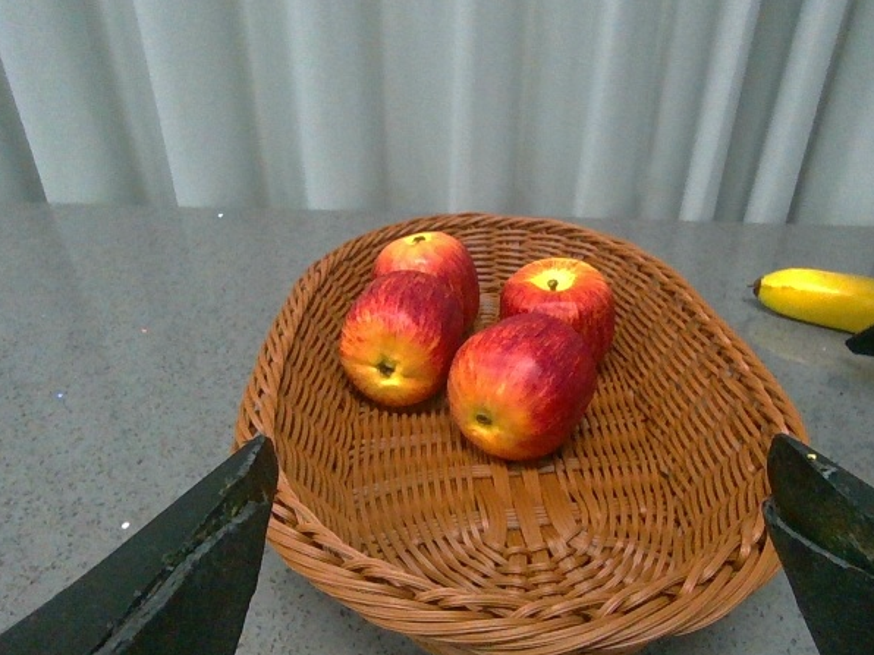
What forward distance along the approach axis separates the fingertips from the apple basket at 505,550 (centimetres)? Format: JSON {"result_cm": 8.9}
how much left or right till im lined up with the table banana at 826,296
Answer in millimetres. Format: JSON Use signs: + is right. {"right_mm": 266}
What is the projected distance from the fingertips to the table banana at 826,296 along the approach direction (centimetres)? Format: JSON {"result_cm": 30.9}
